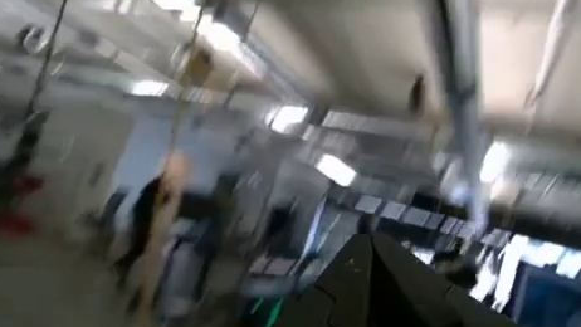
depth order the surface at (306, 147) vs the surface at (101, 127) - farther = the surface at (306, 147)
est. distance the surface at (84, 128) to the surface at (293, 157) = 1.8 m
Euclidean the surface at (63, 44)–the surface at (306, 147) = 2.2 m
viewer distance to the surface at (63, 44) = 3.3 m
the surface at (293, 157) camera distance = 4.2 m
range to the surface at (316, 50) = 2.9 m
